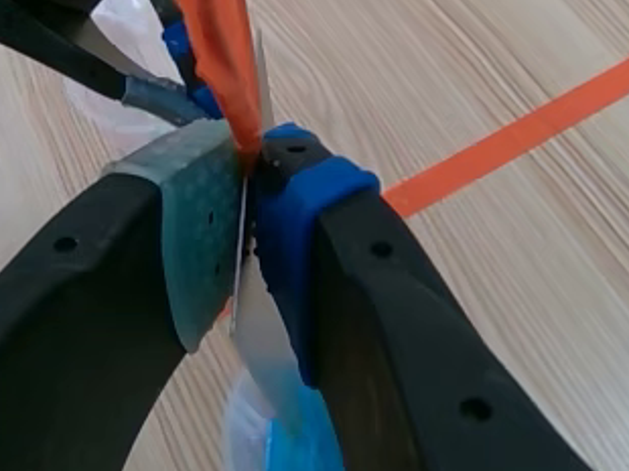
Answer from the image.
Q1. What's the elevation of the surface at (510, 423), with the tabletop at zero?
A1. around 34.0 cm

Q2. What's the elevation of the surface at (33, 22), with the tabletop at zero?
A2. around 23.0 cm

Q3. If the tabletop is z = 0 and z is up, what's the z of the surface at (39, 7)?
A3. around 22.7 cm

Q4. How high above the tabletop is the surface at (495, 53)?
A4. around 0.0 cm

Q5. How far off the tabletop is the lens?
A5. around 40.9 cm

